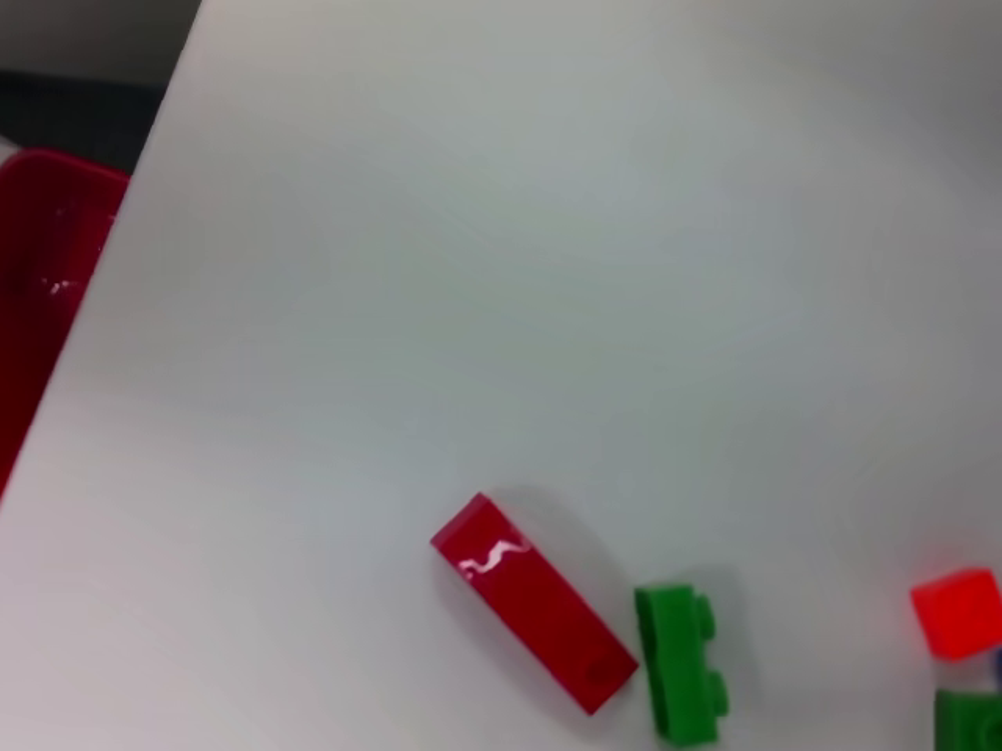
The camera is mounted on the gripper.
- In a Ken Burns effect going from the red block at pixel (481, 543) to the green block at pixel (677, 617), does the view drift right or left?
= right
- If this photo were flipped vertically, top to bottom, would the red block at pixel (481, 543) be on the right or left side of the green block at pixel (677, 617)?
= left
